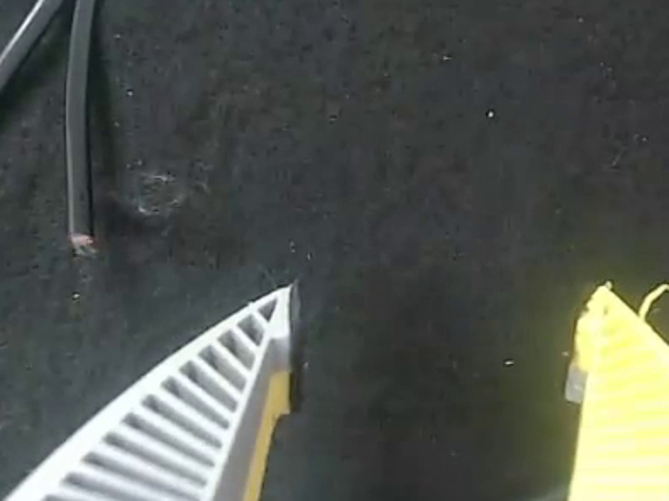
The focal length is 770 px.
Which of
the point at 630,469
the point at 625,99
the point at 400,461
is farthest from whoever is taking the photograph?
the point at 625,99

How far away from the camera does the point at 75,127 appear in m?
0.17

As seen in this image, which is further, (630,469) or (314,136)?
(314,136)

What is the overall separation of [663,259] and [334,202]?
0.246ft

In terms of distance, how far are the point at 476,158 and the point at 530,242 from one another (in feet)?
0.08

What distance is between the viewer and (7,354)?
0.526 ft

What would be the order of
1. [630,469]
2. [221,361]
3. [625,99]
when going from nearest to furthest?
[630,469] < [221,361] < [625,99]

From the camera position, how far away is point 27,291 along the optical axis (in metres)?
0.16

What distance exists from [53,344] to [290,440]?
52 millimetres

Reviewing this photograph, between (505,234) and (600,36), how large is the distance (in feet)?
0.19

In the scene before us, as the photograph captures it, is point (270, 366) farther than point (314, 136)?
No

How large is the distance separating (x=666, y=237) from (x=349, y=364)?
0.08 m

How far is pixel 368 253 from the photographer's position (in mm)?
169

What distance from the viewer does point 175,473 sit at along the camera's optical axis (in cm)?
9.1

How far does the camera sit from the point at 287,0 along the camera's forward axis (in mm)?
186

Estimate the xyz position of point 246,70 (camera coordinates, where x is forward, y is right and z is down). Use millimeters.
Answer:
(180, -21, -42)

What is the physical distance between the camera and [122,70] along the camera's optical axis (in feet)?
0.59

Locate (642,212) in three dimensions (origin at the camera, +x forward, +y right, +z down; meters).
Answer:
(0.174, 0.071, -0.009)

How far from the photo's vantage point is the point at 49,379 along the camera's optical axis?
15.9cm

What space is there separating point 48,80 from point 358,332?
9.1 cm

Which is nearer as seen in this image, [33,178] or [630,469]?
[630,469]

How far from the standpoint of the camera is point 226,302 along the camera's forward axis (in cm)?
16.5

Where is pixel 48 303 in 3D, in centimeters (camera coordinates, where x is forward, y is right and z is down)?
(16.3, -5.9, 1.1)
